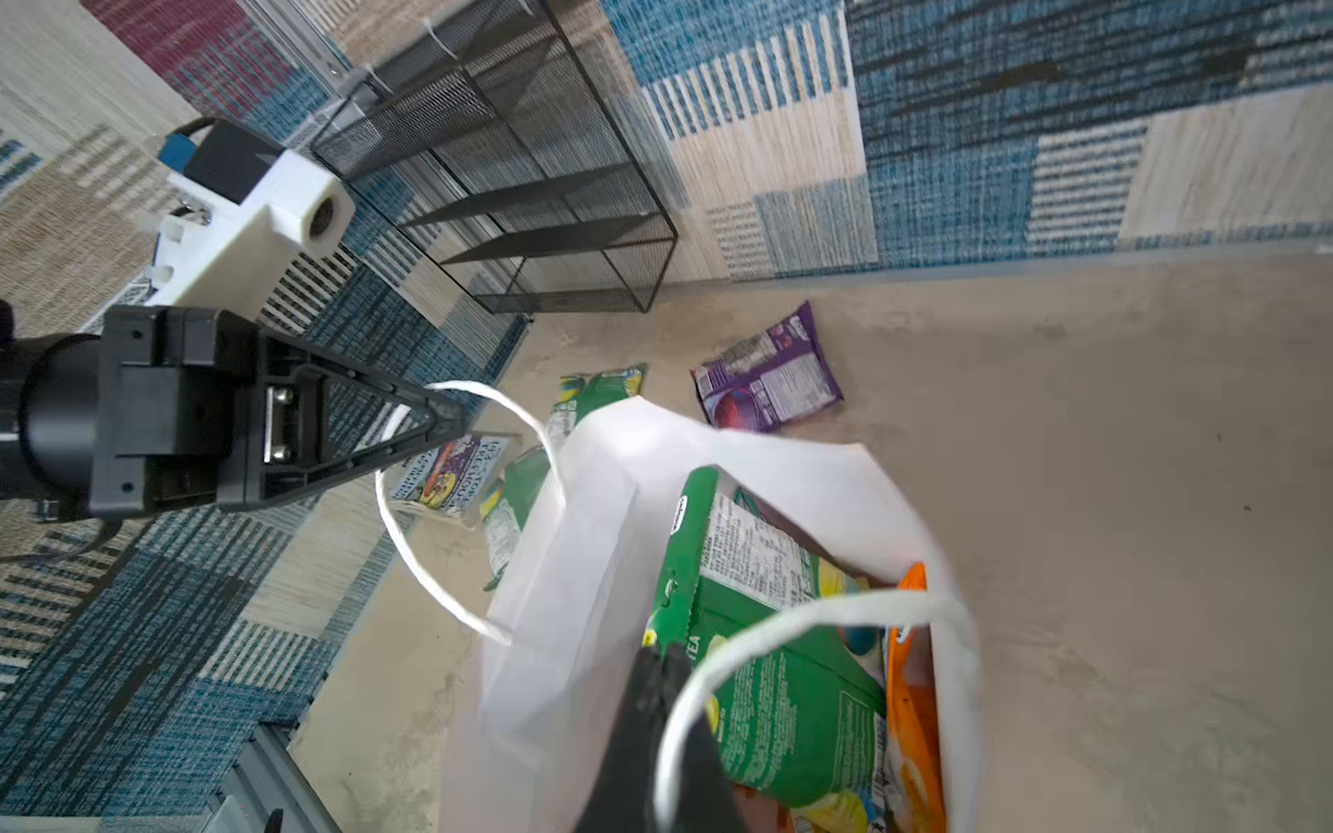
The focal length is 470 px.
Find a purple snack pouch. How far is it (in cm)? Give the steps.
Pixel: (766, 383)
Endpoints: (702, 406), (821, 351)
Span in pixels = √((821 − 702)² + (406 − 351)²) = 131 px
Physical span ≈ 13.9 cm
Depth = focal length × physical span / span in pixels = 470 × 13.9 / 131 = 49.9 cm
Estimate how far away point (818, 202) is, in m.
0.538
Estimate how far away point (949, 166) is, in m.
0.455
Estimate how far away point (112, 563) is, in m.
0.524
